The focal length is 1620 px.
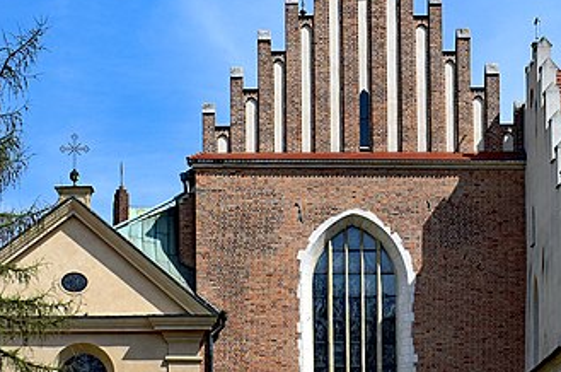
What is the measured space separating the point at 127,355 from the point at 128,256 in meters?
2.50

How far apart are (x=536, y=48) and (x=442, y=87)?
263 cm

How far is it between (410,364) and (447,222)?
3.75 m

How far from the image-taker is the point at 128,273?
41.4 m

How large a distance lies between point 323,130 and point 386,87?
1946 mm

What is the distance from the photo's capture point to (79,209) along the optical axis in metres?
41.9

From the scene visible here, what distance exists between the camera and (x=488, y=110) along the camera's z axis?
41.5 m

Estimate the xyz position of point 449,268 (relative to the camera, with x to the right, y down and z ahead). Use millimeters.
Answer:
(4300, 2103, 41129)

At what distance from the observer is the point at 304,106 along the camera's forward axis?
4172cm

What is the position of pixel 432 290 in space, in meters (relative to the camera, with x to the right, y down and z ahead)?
(3.85, 2.66, 40.97)

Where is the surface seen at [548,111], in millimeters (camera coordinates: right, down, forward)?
(6216, -1727, 37521)

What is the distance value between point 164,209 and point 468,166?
8309mm

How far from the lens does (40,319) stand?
1408 inches

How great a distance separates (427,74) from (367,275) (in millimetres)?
5374

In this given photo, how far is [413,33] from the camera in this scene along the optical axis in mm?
41520

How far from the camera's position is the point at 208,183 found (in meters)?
41.4

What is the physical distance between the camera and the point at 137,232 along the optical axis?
143ft

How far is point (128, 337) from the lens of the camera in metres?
41.1
